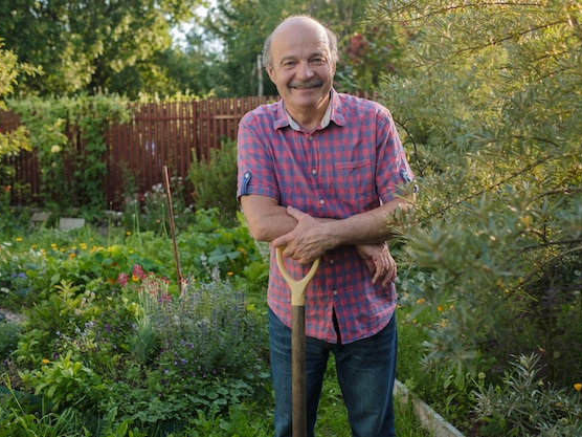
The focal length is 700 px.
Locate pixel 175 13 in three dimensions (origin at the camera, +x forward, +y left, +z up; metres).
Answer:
(21.35, 3.55, 6.29)

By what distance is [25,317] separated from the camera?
4509 mm

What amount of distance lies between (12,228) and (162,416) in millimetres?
6512

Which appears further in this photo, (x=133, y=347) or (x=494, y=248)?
(x=133, y=347)

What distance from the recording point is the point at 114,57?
818 inches

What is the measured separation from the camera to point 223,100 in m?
10.3

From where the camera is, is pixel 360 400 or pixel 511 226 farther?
pixel 360 400

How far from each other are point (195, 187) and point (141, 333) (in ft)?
19.0

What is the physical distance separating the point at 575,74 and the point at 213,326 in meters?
2.78

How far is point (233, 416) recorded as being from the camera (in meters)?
3.29

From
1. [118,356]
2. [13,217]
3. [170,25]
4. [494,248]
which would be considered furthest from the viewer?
[170,25]

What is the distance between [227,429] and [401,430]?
0.81 m

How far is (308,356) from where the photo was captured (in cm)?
233

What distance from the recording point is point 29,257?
585 centimetres

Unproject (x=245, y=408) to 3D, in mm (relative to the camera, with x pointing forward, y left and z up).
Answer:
(3444, 225, -937)

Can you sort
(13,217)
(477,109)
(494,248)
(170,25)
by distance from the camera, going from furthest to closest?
(170,25)
(13,217)
(477,109)
(494,248)

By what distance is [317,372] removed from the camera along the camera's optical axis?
7.74 feet

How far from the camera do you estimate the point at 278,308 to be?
2.35 metres

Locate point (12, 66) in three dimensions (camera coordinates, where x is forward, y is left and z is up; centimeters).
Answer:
(637, 256, 139)

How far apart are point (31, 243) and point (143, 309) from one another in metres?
4.19

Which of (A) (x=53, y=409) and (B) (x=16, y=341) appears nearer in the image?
(A) (x=53, y=409)

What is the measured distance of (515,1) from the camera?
1.70 metres

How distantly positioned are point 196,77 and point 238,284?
65.3 feet
